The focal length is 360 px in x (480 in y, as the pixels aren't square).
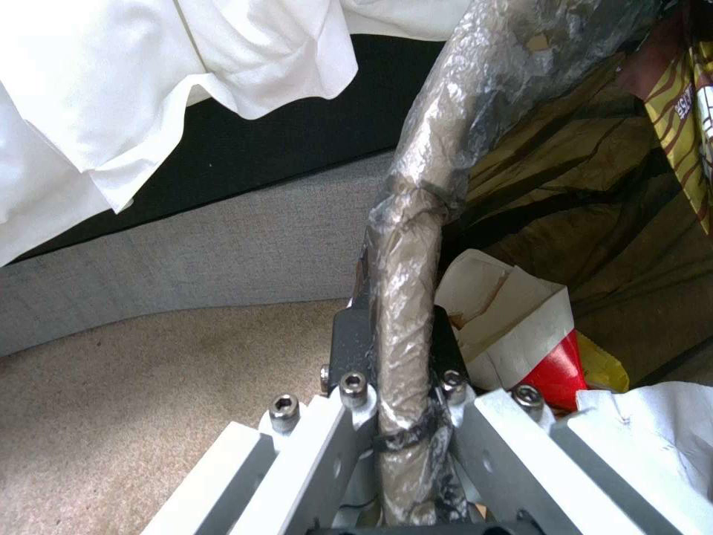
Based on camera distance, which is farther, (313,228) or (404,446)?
(313,228)

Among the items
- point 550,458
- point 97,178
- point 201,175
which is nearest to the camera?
point 550,458

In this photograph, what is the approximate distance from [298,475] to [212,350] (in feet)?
1.72

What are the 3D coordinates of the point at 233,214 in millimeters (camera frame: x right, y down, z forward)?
(-164, -56, 485)

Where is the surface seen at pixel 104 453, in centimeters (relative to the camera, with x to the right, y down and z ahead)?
(-33.8, 18.5, 48.1)

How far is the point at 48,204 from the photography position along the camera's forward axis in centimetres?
34.8

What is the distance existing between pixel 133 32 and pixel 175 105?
0.05 m

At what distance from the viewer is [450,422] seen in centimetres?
9.6

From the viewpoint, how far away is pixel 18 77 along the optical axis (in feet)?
0.80

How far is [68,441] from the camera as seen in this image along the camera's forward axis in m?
0.50

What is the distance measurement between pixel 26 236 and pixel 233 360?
0.865 feet

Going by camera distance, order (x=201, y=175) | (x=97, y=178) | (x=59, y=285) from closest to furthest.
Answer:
(x=97, y=178) → (x=201, y=175) → (x=59, y=285)

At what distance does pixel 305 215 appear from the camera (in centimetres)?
48.6

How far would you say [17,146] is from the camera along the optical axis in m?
0.29

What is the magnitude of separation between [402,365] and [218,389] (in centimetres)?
48.0

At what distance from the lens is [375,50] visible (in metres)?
0.36

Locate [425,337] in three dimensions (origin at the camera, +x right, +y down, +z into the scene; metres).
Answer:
(0.019, 0.014, 0.099)

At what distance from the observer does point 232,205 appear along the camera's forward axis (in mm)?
476

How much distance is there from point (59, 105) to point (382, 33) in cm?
25.3

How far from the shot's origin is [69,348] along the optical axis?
1.907ft

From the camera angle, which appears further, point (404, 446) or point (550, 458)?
point (404, 446)

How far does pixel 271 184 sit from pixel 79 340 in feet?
1.33

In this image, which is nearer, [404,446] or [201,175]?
[404,446]
